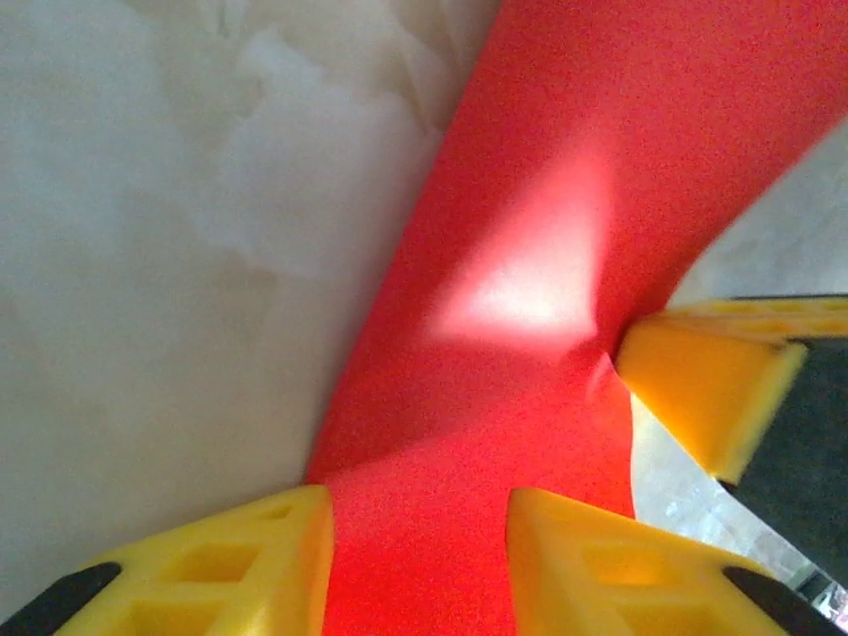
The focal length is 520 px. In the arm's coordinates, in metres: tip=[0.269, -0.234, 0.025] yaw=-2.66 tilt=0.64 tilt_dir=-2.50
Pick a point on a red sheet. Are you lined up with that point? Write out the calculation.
Red sheet: at (619, 126)
Spot straight below the gripper: (385, 480)
Gap right in the image ≈ 0.055 m
Gap up in the image ≈ 0.065 m
Image right, in the arm's axes = (cos(yaw), sin(yaw)) = (cos(-2.66), sin(-2.66)) = (-0.886, -0.463)
Image up, in the arm's axes = (-sin(yaw), cos(yaw)) = (0.463, -0.886)
Move = gap right × image right + gap up × image up = 0.055 × (-0.886, -0.463) + 0.065 × (0.463, -0.886) = (-0.019, -0.083) m
Target = tip + move = (0.269, -0.234) + (-0.019, -0.083) = (0.250, -0.317) m
Length of the move = √((-0.019)² + (-0.083)²) = 0.085 m
Lined up (within 0.02 m)? 0.085 ≥ 0.02, so no
